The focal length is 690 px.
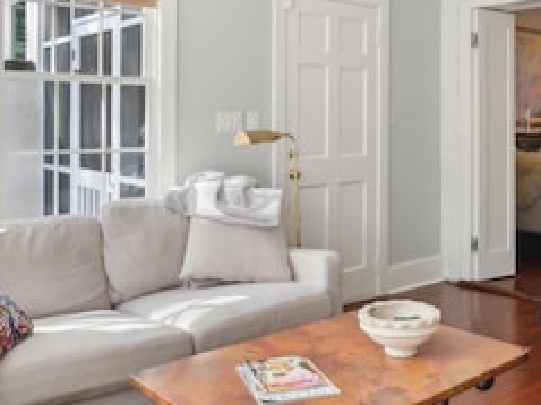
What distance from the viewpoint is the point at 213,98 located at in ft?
13.2

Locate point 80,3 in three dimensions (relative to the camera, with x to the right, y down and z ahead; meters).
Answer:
(-1.00, -1.06, 3.64)

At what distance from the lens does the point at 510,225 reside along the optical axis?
5.39 meters

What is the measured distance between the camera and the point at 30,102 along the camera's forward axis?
3.52 metres

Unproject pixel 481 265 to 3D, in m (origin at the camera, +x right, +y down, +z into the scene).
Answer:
(1.60, 0.46, 5.21)

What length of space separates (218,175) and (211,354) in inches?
60.1

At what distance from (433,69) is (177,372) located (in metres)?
3.65

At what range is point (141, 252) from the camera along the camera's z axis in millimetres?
3367

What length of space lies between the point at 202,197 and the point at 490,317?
2.05 meters

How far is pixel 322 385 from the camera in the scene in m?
2.07

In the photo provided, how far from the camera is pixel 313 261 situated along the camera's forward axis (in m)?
3.47

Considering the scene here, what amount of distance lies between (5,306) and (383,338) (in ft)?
4.51

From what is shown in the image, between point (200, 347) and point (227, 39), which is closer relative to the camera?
point (200, 347)

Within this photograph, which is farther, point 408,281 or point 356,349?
point 408,281

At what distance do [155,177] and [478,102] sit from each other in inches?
100

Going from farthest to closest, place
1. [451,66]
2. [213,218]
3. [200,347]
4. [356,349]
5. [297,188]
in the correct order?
[451,66] > [297,188] > [213,218] > [200,347] > [356,349]

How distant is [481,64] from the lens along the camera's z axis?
500 cm

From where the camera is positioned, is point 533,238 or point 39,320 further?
point 533,238

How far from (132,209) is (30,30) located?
1037 mm

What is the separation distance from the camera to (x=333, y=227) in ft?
15.5

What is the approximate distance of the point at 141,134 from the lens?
3.89m

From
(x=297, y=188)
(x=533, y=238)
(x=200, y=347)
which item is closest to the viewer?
(x=200, y=347)

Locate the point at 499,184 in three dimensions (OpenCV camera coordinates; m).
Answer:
(1.78, -0.15, 5.28)
